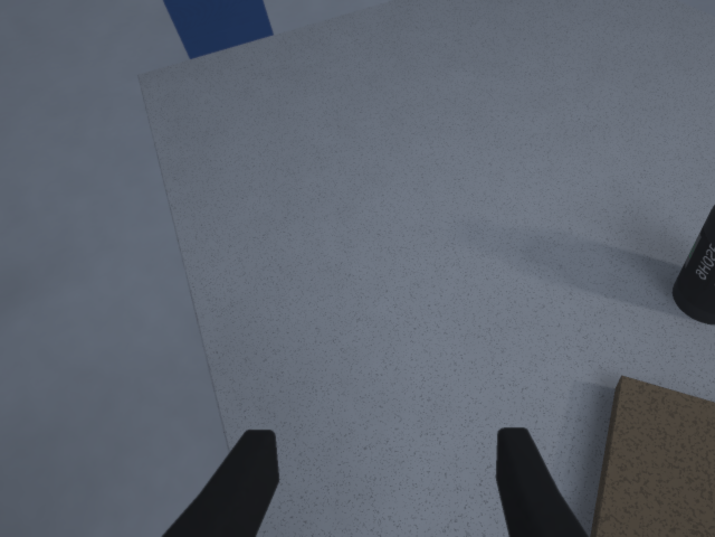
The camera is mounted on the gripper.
How far does the TCP still need to travel forward to reach the level of the box at (689, 469), in centimeters? Round it. 15
How far does the TCP still need to travel forward to reach the level of the surface at (597, 205), in centimeters? Round it. 39
How far does the TCP still need to travel forward to reach the level of the surface at (663, 468), in centimeters? Round it. 15
which direction should the robot hand go, and how much, to face the box at (689, 469) straight on
Report lengths in centimeters. Round it. Count right and down as positive. [18, 12]
